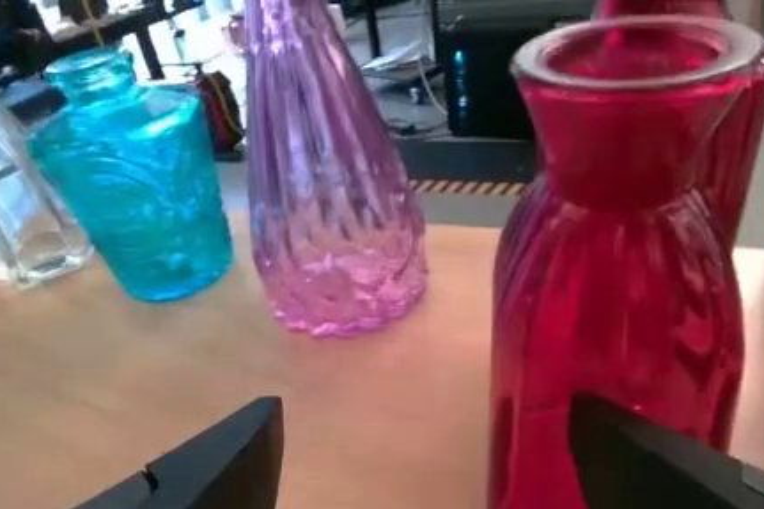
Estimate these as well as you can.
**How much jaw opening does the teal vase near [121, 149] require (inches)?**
2.5 in

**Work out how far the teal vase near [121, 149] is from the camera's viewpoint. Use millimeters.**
212 mm

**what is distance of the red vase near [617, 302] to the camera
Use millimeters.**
109 mm

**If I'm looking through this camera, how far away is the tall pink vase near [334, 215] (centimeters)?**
19.6 cm

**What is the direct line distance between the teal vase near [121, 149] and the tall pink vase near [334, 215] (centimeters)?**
8.6 cm

